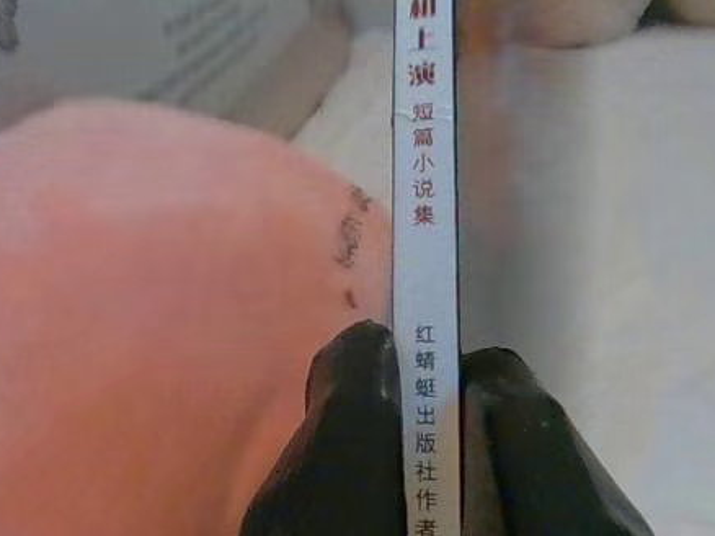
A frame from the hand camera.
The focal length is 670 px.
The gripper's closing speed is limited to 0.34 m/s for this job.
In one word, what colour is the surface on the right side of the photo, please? White
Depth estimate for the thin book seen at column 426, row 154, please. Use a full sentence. The range from the camera to the thin book seen at column 426, row 154 is 0.097 metres.
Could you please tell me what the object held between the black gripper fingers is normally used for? Reading
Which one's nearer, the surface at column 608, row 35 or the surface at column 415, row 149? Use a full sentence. Looking at the surface at column 608, row 35 and the surface at column 415, row 149, what sits nearer the lens is the surface at column 415, row 149.
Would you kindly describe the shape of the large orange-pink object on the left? Rounded, with a curved edge
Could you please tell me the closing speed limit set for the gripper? The gripper's closing speed limit is 0.34 m/s.
